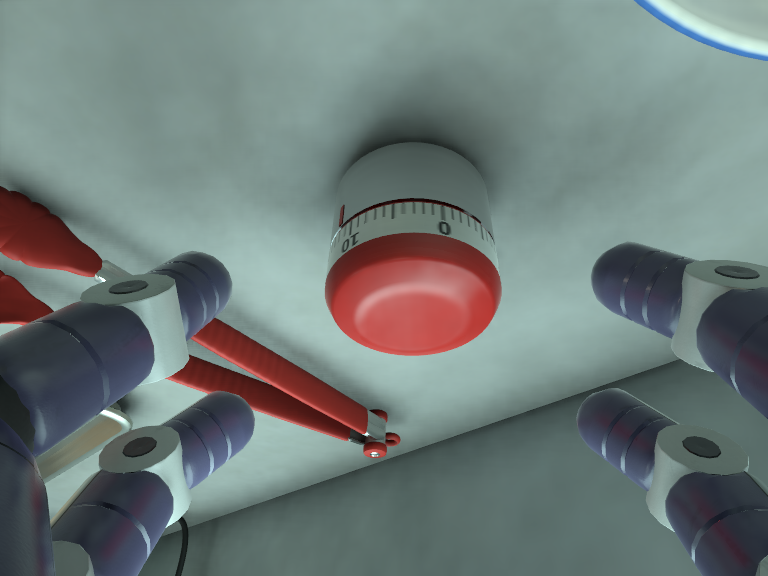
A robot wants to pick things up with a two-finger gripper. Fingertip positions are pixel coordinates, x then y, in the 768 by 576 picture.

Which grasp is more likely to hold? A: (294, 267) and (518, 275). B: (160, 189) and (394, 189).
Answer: A

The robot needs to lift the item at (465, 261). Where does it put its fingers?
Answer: [[300, 250], [526, 246]]

